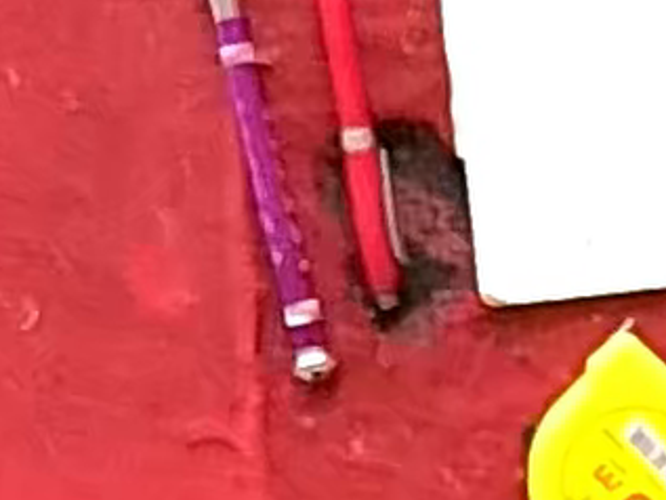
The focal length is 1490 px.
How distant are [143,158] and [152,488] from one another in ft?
0.370

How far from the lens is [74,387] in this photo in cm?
51.8

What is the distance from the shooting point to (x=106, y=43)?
520 millimetres

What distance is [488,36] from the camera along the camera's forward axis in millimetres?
497

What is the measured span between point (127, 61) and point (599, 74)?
16.2 cm

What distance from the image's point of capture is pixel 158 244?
0.514m

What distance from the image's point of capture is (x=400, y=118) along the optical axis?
50.6 centimetres

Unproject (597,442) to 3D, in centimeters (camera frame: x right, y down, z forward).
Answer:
(8.2, 6.0, 46.5)

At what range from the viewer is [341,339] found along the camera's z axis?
50.2 cm

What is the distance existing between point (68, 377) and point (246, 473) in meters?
0.071

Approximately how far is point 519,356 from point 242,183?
0.361 feet

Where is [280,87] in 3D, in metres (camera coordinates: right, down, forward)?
(-0.018, -0.055, 0.507)

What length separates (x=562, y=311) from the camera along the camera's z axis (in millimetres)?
494

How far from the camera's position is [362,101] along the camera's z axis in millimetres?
505

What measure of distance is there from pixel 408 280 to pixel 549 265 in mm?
48

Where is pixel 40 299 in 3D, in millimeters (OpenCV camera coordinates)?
(-101, 17, 521)

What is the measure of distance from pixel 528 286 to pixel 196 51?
0.139 meters

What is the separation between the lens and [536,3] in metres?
0.494
